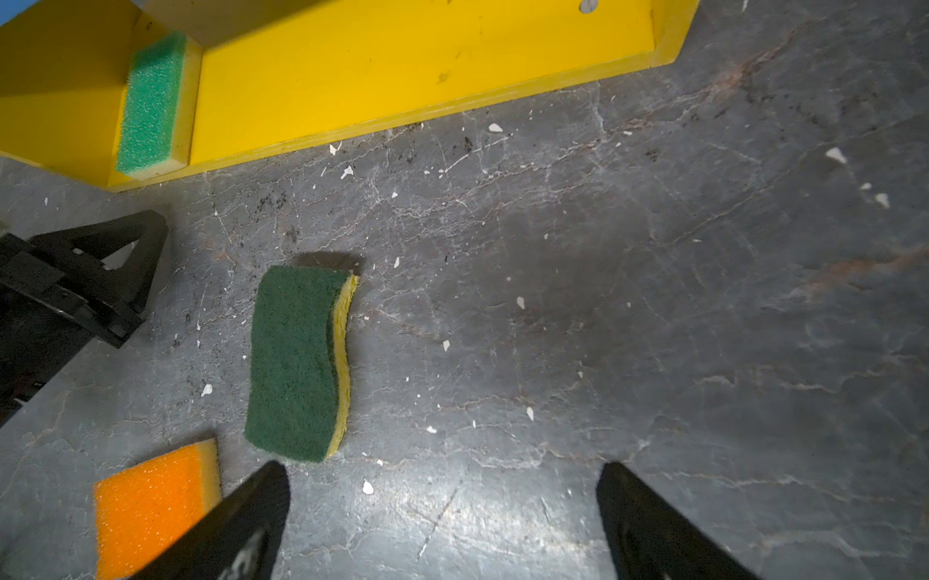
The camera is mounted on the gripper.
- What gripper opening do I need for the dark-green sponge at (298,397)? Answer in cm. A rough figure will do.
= 6
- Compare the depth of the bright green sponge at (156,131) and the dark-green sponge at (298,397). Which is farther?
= bright green sponge
